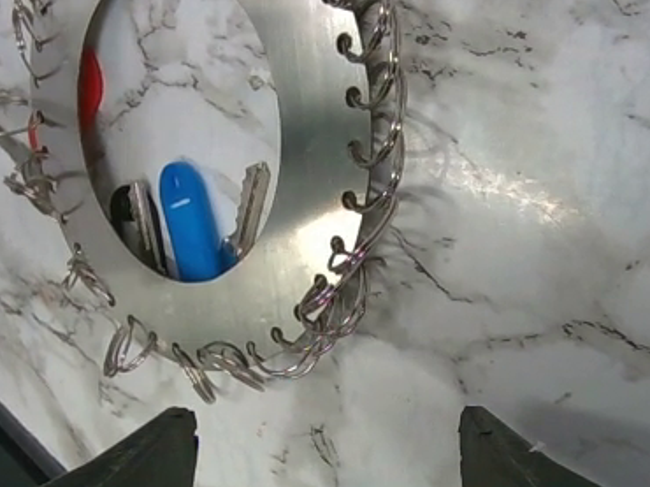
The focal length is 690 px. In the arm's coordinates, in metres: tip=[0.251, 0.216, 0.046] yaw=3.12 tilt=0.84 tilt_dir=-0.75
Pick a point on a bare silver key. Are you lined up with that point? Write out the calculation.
Bare silver key: pixel (255, 185)
Going straight down, the gripper lands at: (412, 373)
Offset right in the image ≈ -0.051 m
Offset up in the image ≈ 0.043 m
Image right, in the arm's axes = (cos(yaw), sin(yaw)) = (cos(3.12), sin(3.12)) = (-1.000, 0.022)
Image up, in the arm's axes = (-sin(yaw), cos(yaw)) = (-0.022, -1.000)
Move = offset right × image right + offset up × image up = -0.051 × (-1.000, 0.022) + 0.043 × (-0.022, -1.000) = (0.050, -0.044) m
Goal = tip + move = (0.251, 0.216) + (0.050, -0.044) = (0.301, 0.172) m
Length of the move = √(0.050² + (-0.044)²) = 0.067 m
Lined up (within 0.02 m)? 0.067 ≥ 0.02, so no
